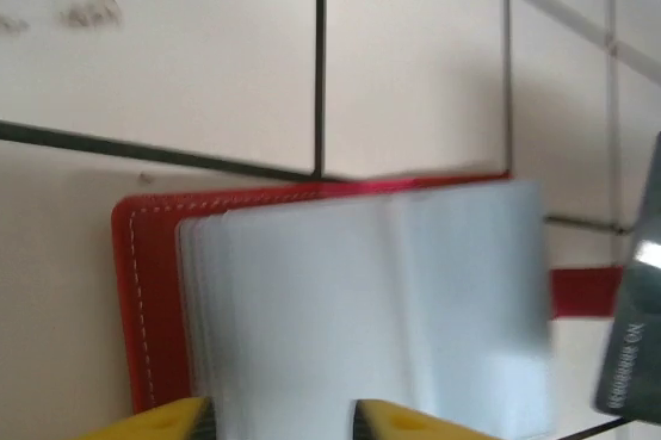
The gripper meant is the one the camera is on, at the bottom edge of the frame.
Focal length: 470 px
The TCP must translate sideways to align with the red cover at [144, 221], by 0.031 m to the left.
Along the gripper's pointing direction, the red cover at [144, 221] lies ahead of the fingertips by 0.026 m.
